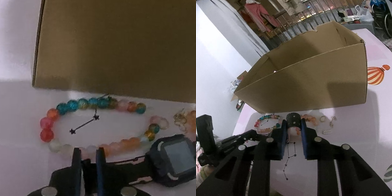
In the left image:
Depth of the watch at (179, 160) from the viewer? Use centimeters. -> 14.0cm.
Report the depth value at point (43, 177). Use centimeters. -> The depth is 12.5cm.
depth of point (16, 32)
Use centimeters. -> About 21.0cm.
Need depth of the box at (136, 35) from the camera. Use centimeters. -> Roughly 13.7cm.
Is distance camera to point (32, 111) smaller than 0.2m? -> Yes.
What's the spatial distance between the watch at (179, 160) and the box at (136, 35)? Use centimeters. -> 9.9cm
